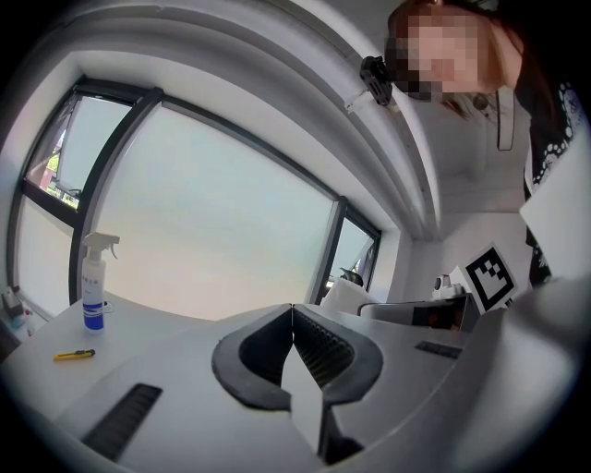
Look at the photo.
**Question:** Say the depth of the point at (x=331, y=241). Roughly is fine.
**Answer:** approximately 117cm

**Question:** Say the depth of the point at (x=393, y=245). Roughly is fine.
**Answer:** approximately 152cm

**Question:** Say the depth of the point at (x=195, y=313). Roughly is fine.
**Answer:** approximately 68cm

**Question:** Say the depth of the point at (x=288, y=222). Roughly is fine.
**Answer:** approximately 104cm

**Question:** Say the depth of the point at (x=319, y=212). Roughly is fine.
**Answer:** approximately 121cm

